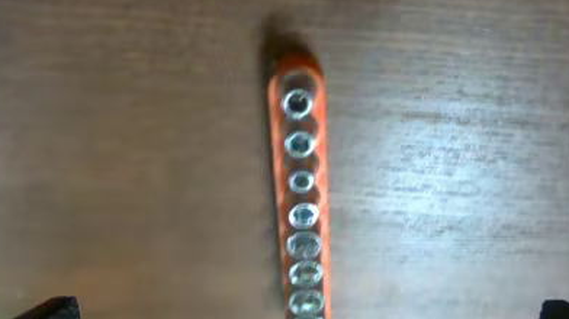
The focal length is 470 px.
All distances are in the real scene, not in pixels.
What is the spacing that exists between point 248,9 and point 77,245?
112mm

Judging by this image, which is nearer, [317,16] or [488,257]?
[317,16]

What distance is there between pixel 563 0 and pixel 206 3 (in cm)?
10.1

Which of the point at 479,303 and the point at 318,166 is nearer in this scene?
the point at 318,166

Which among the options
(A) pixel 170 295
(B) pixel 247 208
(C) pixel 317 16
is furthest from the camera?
(A) pixel 170 295

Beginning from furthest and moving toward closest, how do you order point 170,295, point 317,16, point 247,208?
point 170,295, point 247,208, point 317,16

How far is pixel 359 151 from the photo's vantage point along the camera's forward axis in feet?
0.515

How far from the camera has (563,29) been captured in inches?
5.24

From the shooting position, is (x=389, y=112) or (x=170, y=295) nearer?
(x=389, y=112)

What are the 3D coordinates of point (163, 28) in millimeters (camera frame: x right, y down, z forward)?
(-35, -38, 136)

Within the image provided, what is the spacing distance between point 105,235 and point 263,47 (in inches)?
3.74

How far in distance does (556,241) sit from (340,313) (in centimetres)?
9.1

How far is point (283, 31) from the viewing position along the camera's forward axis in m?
0.136

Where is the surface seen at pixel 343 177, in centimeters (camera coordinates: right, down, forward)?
(2.1, 0.6, 16.3)

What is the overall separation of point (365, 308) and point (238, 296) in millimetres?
53

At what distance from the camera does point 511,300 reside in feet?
0.638

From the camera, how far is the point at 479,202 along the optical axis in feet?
0.549

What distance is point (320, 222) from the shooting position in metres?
0.157

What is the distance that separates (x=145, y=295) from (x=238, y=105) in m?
0.096

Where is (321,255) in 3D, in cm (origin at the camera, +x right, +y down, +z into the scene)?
(1.3, 3.3, 16.3)

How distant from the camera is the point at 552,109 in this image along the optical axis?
0.482 ft

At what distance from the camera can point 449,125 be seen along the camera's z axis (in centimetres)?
15.1

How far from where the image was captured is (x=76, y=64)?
0.468ft
